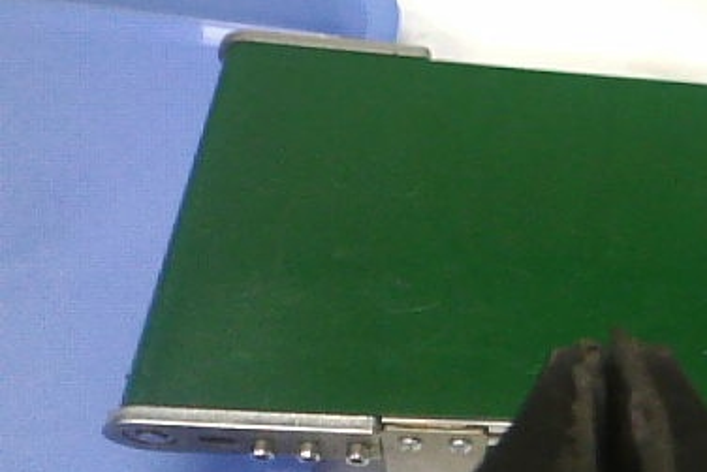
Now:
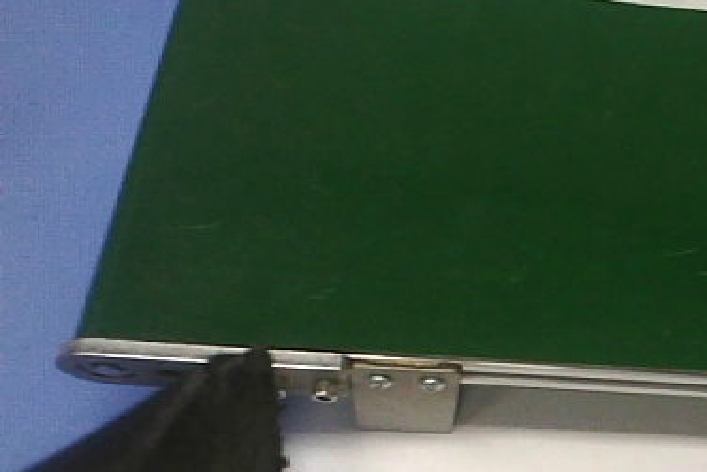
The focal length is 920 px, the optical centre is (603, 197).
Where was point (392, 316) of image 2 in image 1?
[421, 381]
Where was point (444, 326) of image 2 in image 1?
[472, 389]
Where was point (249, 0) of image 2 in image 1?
[284, 86]
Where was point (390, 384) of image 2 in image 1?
[419, 446]
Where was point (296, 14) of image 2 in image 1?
[328, 97]
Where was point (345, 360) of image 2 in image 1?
[377, 423]
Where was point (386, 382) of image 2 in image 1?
[416, 445]
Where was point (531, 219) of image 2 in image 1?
[552, 284]
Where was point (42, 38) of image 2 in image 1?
[85, 126]
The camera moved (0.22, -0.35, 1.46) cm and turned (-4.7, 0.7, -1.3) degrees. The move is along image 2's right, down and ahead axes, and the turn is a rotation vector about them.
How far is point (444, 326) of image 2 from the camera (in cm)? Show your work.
In image 1: (472, 389)
Lens distortion: small
With the camera's turn undone = (472, 389) rotated by (4.7, -0.7, 1.3) degrees = (459, 309)
Parallax in y = 309 - 326 = -17 px
Pixels from centre = 309 - 197 = 112 px
Depth = (focal length · move down - pixels from centre · move ahead) / parallax = (920 · (-0.35) - 112 · 1.46) / (-17) = (-322 - 163.52) / (-17) = -485.52 / (-17) = 28.6 cm
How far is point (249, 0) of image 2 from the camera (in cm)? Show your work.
In image 1: (284, 86)
Lens distortion: small
With the camera's turn undone = (284, 86) rotated by (4.7, -0.7, 1.3) degrees = (270, 0)
Parallax in x = 270 - 249 = 21 px
Pixels from centre = 270 - 603 = -333 px
Depth = (focal length · move right - pixels from centre · move ahead) / parallax = (920 · 0.22 - (-333) · 1.46) / 21 = (202.4 - (-486.18)) / 21 = 688.58 / 21 = 32.8 cm
